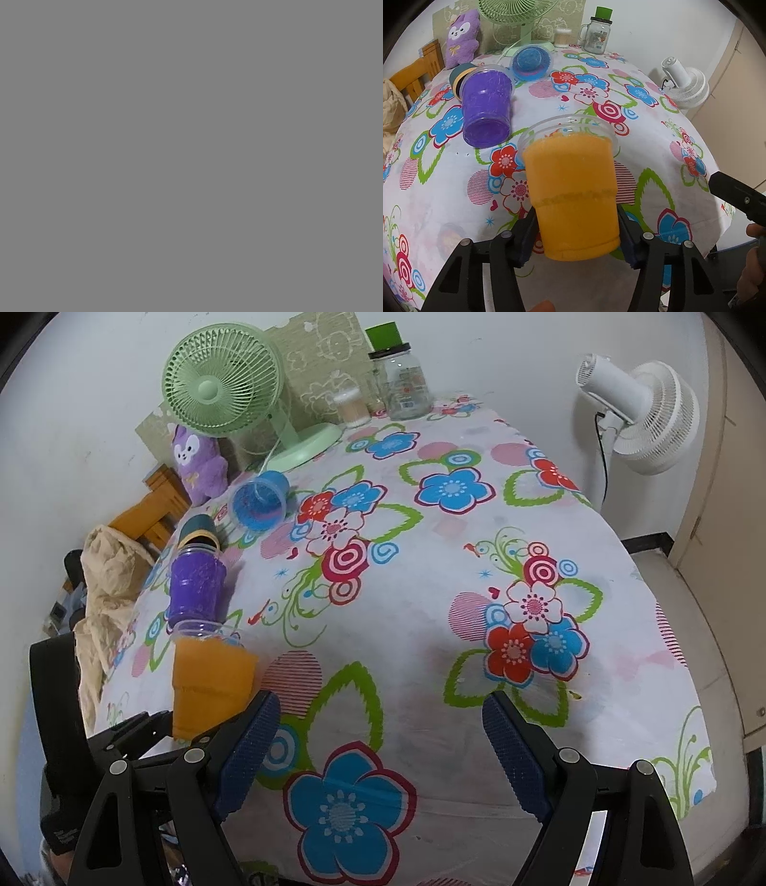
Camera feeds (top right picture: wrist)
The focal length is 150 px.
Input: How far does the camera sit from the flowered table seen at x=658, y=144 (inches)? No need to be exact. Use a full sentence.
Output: Measured from the camera, the flowered table seen at x=658, y=144 is 8 inches away.
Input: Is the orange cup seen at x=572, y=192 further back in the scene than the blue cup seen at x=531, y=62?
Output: no
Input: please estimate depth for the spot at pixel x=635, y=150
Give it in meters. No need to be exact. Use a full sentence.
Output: Seen from the camera, the spot at pixel x=635, y=150 lies at a depth of 0.18 meters.
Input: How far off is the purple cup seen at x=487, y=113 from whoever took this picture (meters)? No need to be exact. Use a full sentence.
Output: In camera coordinates, the purple cup seen at x=487, y=113 has a depth of 0.11 meters.
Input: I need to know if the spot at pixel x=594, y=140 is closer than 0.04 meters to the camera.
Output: no
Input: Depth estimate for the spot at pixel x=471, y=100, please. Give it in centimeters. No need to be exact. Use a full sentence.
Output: The spot at pixel x=471, y=100 sits 11 centimeters from the camera.
